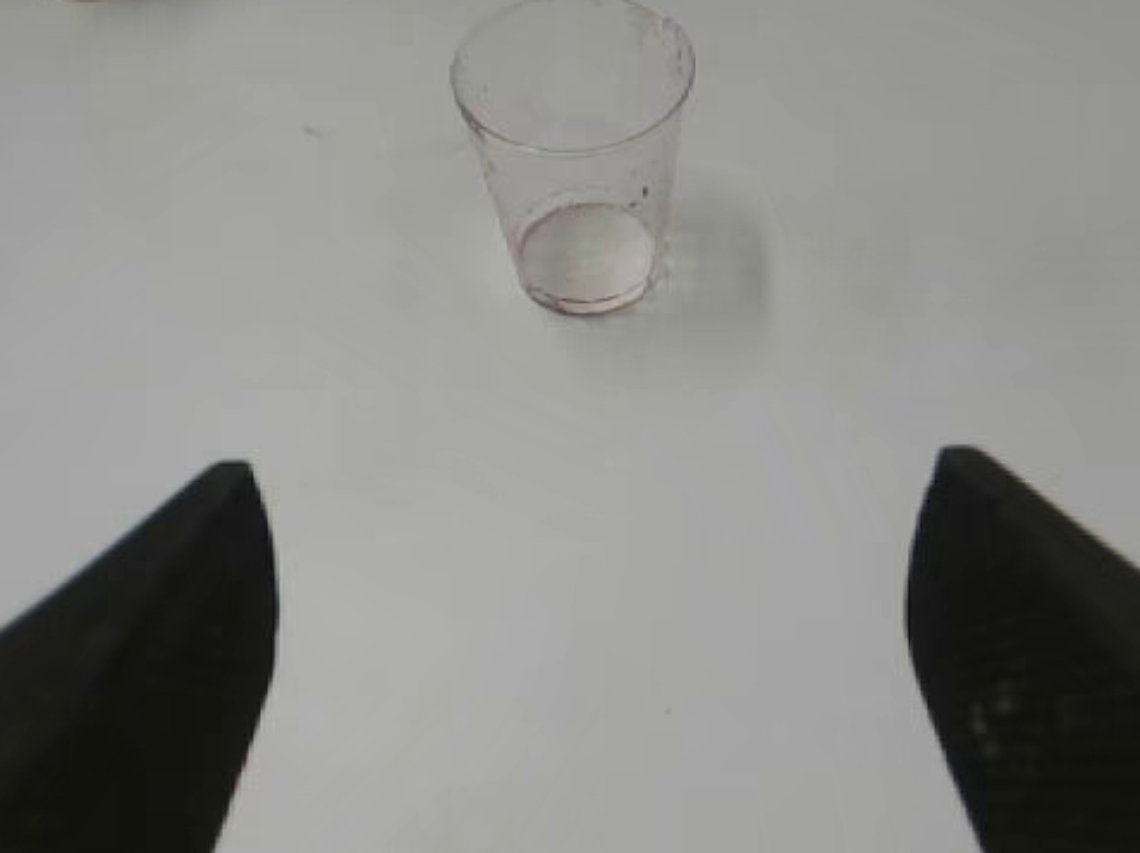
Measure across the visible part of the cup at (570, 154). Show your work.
Real size ≈ 6.2 cm
Edge pixels: (488, 184), (680, 116)
Size in the image = √((680 - 488)² + (184 - 116)²) = 204 px
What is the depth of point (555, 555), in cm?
35.2
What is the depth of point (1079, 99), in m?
0.453
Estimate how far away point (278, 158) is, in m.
0.452
